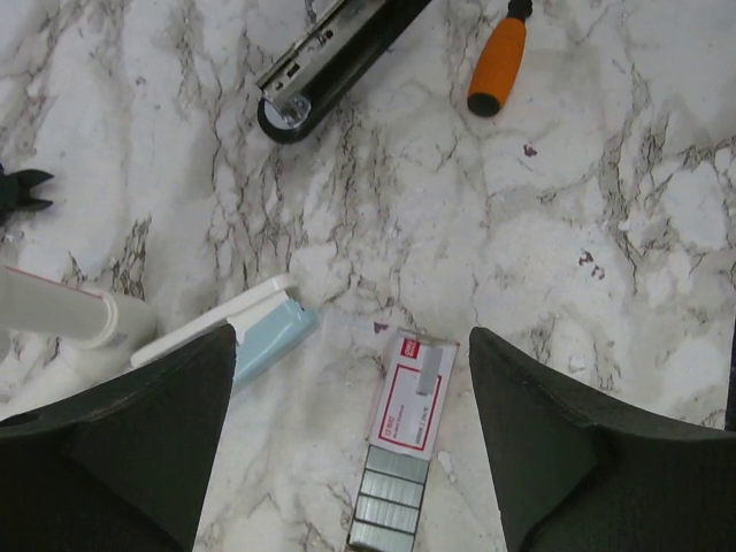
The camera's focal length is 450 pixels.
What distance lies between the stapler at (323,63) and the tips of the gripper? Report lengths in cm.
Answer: ~15.2 cm.
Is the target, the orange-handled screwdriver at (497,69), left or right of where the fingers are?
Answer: Right.
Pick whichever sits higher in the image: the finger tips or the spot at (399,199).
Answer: The spot at (399,199).
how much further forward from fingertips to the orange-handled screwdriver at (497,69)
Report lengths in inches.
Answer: ~7.9 in.
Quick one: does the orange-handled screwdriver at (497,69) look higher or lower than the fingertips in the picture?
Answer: Higher.
